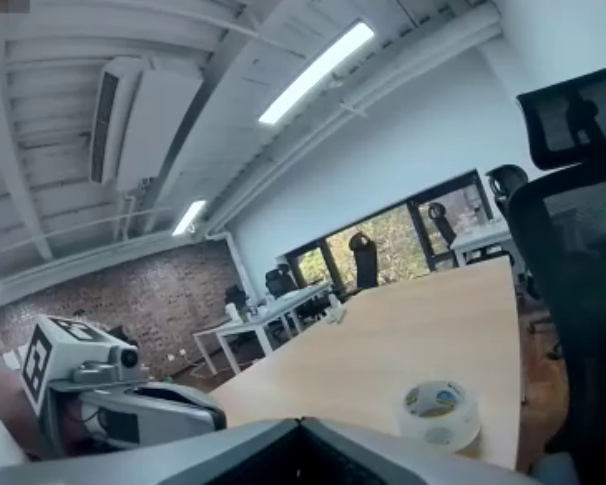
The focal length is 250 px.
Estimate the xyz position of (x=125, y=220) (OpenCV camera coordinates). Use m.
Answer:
(-2.588, -0.422, 3.274)

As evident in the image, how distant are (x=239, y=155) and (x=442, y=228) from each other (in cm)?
279.2

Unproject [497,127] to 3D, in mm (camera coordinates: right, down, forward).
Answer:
(1828, -1187, 2027)

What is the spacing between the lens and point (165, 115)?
1.885 m

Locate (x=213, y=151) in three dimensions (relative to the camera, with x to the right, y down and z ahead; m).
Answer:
(-1.147, -1.202, 3.167)

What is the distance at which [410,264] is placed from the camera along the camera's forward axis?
3182 mm

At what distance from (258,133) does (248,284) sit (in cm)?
309.1

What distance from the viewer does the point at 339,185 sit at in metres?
3.480

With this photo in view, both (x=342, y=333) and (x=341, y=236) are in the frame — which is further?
(x=341, y=236)

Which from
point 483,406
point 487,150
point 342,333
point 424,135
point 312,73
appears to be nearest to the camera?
point 483,406

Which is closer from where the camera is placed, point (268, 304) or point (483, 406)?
point (483, 406)

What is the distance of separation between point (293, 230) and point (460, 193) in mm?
2549

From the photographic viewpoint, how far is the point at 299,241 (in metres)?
4.180

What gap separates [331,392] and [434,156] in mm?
2805

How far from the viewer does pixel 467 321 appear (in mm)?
519

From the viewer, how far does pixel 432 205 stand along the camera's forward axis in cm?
232.6

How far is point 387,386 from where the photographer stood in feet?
1.306

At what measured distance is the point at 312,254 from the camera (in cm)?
425.5

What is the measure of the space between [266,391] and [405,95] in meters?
3.138

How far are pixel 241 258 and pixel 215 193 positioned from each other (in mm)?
1644

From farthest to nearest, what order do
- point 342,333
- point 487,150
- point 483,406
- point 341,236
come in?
point 341,236
point 487,150
point 342,333
point 483,406

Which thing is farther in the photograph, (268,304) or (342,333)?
(268,304)

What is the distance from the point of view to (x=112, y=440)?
0.346 ft
